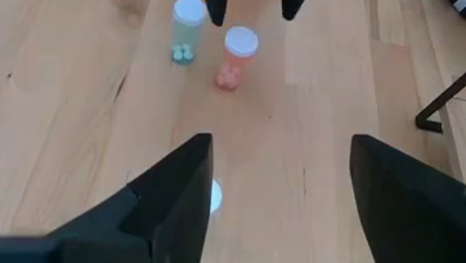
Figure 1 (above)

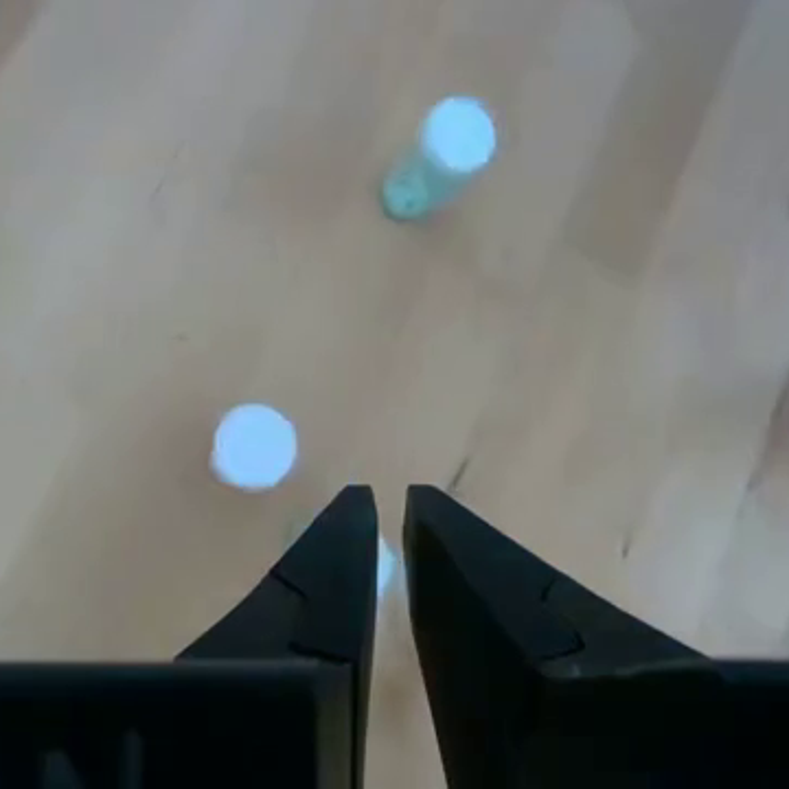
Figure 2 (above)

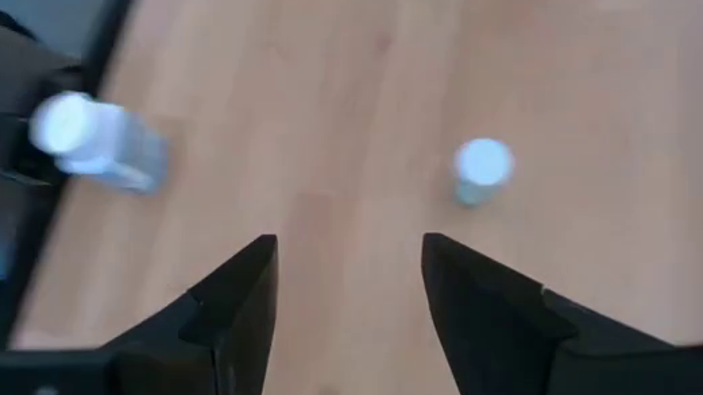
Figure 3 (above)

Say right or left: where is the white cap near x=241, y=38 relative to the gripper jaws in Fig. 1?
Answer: Left
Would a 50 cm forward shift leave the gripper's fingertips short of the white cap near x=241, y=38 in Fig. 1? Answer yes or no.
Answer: No
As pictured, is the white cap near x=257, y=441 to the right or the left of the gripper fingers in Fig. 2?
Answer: Left
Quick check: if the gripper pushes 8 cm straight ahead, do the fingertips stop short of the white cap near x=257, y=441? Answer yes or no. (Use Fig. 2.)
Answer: Yes
